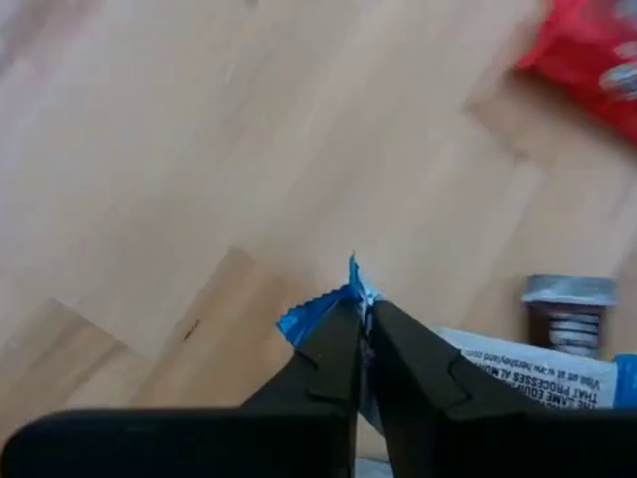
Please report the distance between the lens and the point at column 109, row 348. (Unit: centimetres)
Roughly 15 centimetres.
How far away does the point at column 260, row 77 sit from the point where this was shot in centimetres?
Roughly 16 centimetres from the viewpoint.
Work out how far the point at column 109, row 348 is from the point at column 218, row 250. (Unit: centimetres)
They're about 5 centimetres apart.
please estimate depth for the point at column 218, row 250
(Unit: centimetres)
About 15 centimetres from the camera.
